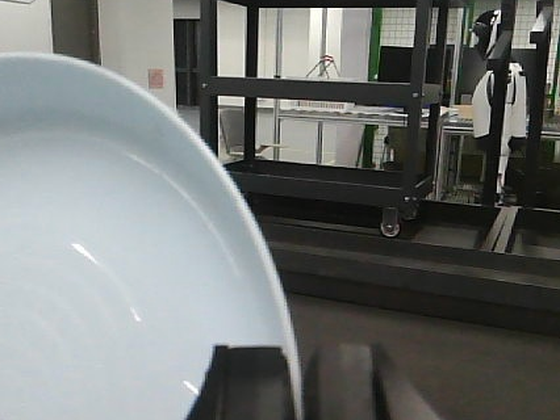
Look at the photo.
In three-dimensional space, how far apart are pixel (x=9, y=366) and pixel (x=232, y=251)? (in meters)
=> 0.06 m
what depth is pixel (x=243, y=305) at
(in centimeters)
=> 15 cm
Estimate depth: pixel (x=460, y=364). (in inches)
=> 36 in
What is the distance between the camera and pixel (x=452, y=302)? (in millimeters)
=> 1075 mm
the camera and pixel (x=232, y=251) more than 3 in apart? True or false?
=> True
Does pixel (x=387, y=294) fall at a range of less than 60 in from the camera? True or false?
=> True
